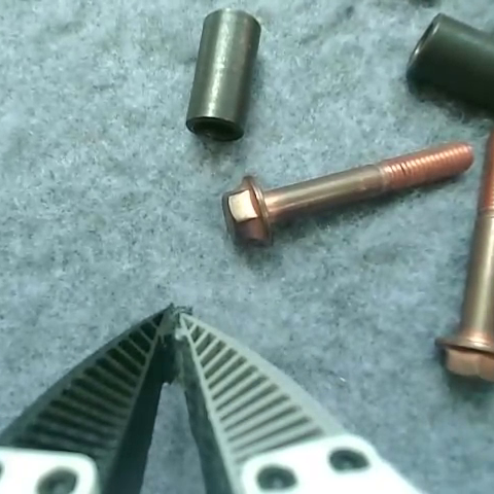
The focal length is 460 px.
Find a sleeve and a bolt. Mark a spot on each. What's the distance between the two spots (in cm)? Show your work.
Sleeve: at (223, 75), depth ≈ 13.3 cm
Bolt: at (347, 189), depth ≈ 13.3 cm
Gap across the image ≈ 4.8 cm
Depth gap = 13.3 - 13.3 = 0.0 cm
Distance = sqrt(gap across the image^2 + depth gap^2) = sqrt(4.8^2 + 0.0^2) = 4.8 cm
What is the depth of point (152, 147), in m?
0.146
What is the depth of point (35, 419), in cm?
8.5
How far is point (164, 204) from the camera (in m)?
0.144
